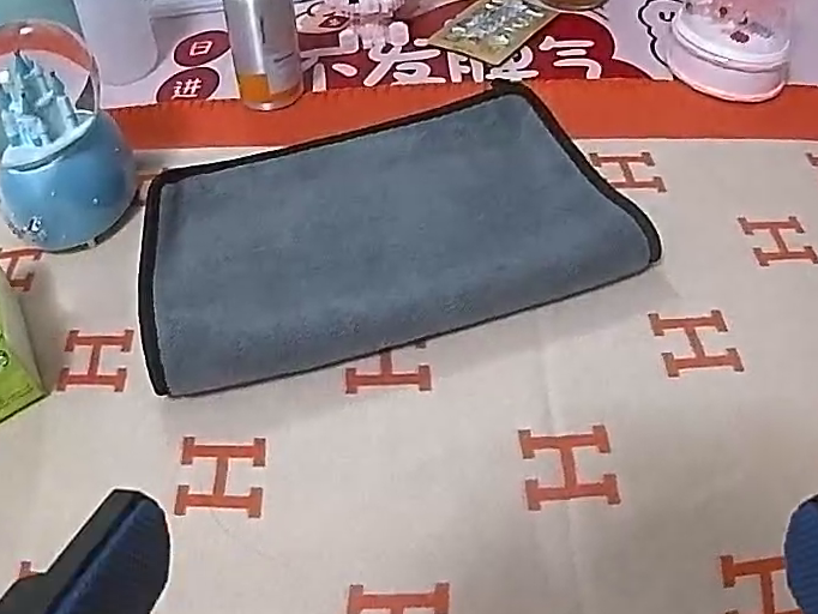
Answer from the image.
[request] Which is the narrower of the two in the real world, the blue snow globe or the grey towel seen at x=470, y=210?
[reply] blue snow globe
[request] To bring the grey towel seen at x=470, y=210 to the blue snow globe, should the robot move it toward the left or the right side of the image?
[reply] left
